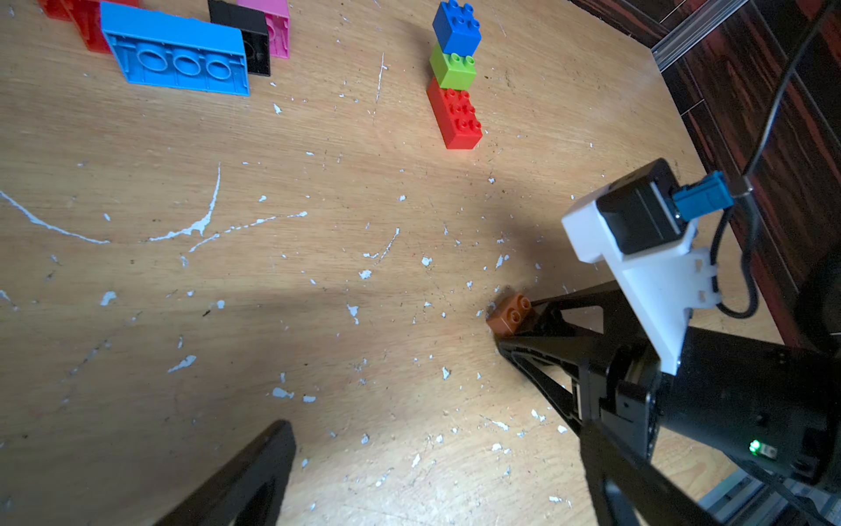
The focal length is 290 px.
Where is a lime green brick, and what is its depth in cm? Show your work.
Location: (454, 68)
Edge pixels: (429, 61), (473, 79)
Span in pixels = sqrt((473 - 429)**2 + (79 - 61)**2) = 48 px
True span ~ 4.3 cm
Depth = focal length * true span / span in pixels = 290 * 4.3 / 48 = 26.0 cm
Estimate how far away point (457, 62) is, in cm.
25.9
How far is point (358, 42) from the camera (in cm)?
27.0
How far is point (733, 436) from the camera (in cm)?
13.5
